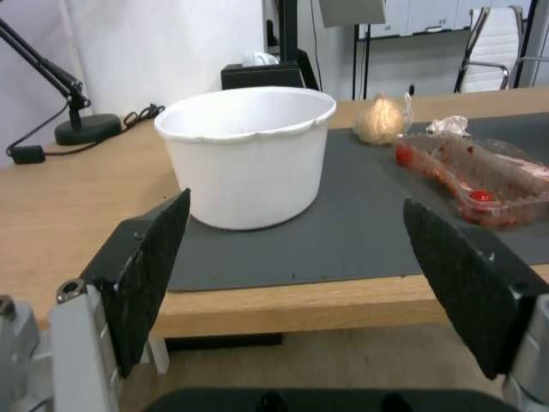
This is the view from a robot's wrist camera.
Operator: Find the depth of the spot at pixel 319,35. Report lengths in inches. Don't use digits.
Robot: One hundred ten inches
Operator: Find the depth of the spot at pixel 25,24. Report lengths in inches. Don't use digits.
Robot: Twenty-nine inches
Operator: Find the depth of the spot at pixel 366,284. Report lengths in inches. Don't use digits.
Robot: Ten inches
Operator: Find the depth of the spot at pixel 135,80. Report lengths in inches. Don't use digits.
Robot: Thirty-two inches
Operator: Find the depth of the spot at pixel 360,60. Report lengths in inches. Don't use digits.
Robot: One hundred twelve inches
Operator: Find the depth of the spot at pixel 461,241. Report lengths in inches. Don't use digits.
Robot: Three inches
